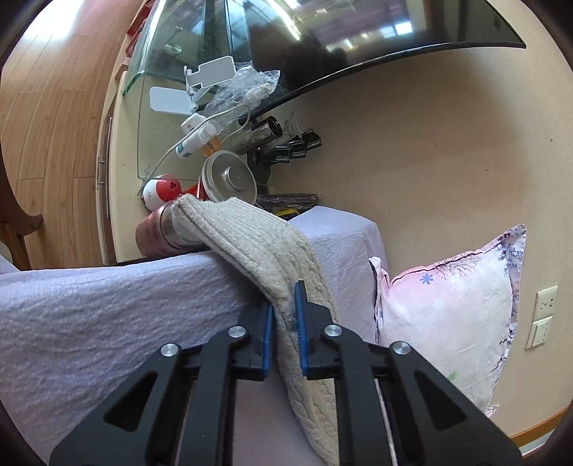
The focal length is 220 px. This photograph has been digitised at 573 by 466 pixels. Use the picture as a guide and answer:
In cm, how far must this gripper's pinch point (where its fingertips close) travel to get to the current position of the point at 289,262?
1.8

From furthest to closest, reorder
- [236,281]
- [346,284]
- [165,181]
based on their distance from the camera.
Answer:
[165,181]
[346,284]
[236,281]

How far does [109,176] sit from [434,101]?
2.438ft

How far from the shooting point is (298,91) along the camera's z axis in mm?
387

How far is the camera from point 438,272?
324mm

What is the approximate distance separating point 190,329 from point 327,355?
0.190ft

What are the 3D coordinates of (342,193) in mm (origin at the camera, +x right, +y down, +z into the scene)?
(143, -99, 531)

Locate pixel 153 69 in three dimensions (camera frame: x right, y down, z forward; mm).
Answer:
(-322, -400, 351)

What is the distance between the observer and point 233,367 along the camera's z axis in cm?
6.6

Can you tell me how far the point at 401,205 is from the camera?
456 millimetres

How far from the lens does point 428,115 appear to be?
38.0 centimetres

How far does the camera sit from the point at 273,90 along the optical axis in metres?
0.384

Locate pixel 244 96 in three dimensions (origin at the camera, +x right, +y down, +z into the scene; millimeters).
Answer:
(-80, -269, 371)

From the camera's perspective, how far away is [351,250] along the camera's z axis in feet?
0.820

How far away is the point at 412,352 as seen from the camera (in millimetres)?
60

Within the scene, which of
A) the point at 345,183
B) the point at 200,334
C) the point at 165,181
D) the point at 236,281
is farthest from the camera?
the point at 345,183

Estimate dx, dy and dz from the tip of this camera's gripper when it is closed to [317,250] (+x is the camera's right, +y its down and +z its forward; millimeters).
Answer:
(28, -20, 59)

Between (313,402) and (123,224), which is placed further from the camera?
(123,224)

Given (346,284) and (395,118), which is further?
(395,118)

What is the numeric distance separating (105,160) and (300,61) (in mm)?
469

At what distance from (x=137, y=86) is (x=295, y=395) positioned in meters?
0.656

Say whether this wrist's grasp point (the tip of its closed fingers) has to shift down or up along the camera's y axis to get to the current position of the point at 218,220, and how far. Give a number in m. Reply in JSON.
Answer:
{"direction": "up", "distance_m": 0.041}

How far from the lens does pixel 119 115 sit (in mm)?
351

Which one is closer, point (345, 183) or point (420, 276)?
point (420, 276)

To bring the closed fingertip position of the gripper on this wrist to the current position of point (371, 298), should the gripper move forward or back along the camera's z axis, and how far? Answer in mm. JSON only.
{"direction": "forward", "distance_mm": 173}

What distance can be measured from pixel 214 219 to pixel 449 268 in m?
0.408

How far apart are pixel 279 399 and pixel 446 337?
1.030 feet
